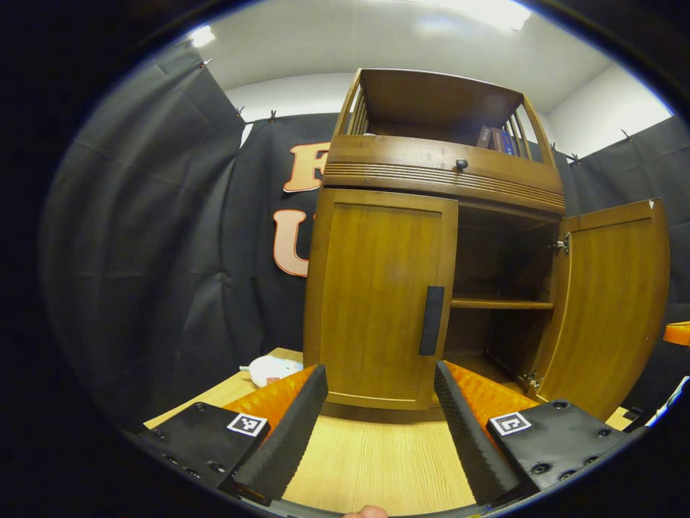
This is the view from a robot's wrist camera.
Work out how far the point at column 347, row 98 is from the camera's viewpoint. Use centimetres. A rough figure will do. Don't use digits.
Fifty-one centimetres
Does the point at column 522, row 216 fall at a range of less than 20 centimetres from the camera? Yes or no?
No
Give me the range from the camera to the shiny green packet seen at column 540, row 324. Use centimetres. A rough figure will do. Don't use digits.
Not found
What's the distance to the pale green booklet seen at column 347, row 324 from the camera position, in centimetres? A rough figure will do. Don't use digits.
Pale green booklet not found
If I'm looking through this camera, how far away is the wooden shoe cabinet seen at column 424, row 173, in centimetres? A rough figure will do. Don't use digits.
Forty-two centimetres
Point to a shelf.
column 502, row 304
